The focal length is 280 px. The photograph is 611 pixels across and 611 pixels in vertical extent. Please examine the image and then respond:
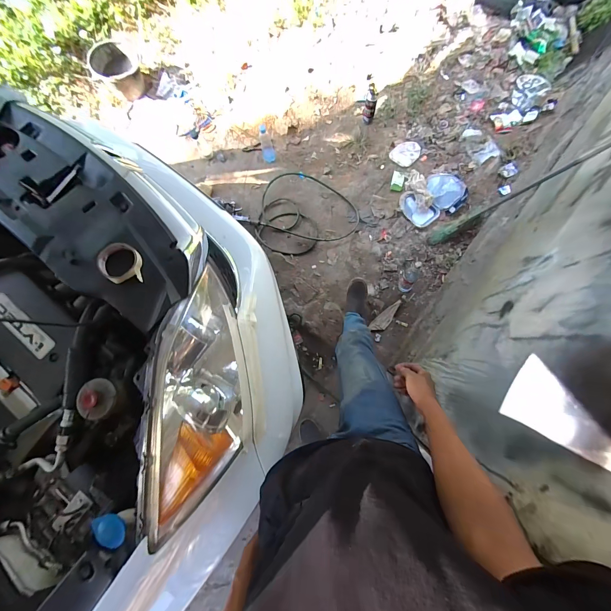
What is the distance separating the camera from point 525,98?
5.403 feet

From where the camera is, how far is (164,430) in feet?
1.886

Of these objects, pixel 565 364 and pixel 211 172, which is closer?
pixel 565 364

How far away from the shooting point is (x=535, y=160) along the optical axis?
1.486 meters

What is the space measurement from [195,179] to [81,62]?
1.026 metres

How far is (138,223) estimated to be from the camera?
0.690 meters

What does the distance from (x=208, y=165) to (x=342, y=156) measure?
0.816 m

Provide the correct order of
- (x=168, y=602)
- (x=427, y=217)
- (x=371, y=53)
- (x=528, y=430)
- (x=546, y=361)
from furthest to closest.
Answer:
(x=371, y=53), (x=427, y=217), (x=168, y=602), (x=546, y=361), (x=528, y=430)

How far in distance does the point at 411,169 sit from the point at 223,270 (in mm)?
1368

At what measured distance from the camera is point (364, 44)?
1.807 metres

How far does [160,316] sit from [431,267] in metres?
1.359

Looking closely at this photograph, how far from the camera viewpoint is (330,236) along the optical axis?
162.1cm

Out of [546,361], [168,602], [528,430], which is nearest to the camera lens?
[528,430]

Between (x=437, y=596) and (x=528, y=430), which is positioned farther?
(x=528, y=430)

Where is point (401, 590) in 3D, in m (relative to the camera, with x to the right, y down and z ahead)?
(0.076, 0.226, 0.222)

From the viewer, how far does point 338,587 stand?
9.35 inches

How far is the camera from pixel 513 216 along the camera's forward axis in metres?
1.306

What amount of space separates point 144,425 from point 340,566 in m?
0.484

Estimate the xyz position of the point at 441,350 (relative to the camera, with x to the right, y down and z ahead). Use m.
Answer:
(0.489, 0.163, 1.005)

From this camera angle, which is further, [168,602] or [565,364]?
[168,602]

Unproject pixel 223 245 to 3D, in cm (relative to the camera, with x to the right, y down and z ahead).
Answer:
(-26.9, -19.7, 91.7)

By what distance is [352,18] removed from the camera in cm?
182.7

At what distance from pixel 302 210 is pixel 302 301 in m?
0.549
